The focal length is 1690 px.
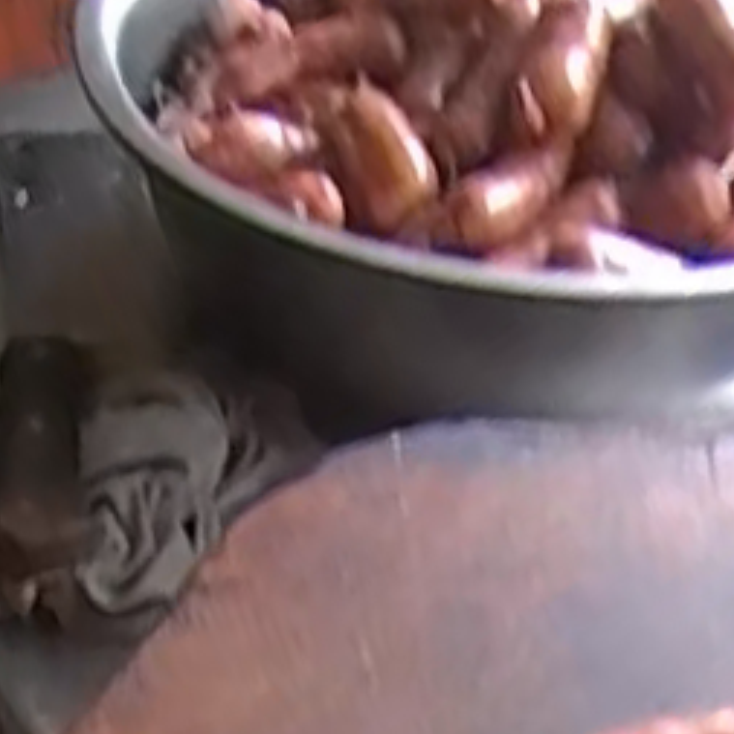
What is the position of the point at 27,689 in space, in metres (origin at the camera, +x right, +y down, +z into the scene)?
(-0.120, 0.114, 0.587)

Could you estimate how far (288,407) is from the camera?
2.278ft

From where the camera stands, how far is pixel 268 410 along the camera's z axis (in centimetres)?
68.7

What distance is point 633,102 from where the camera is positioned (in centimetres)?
69.8

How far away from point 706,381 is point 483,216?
0.121m

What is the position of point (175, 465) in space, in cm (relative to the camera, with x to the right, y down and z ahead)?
(-7.1, 3.7, 62.2)

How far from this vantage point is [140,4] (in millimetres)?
790

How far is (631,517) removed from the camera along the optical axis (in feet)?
1.705

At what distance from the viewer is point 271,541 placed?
48.9 centimetres

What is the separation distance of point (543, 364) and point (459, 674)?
9.06 inches

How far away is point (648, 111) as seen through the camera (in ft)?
2.300

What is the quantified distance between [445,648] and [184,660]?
72mm

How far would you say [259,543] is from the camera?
490 millimetres

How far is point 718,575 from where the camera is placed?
0.502 m

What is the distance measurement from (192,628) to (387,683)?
0.058m

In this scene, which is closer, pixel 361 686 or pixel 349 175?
pixel 361 686

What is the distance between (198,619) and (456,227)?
0.720 ft

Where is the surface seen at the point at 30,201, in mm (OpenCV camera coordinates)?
(-162, -79, 822)

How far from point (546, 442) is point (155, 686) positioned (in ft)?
0.524
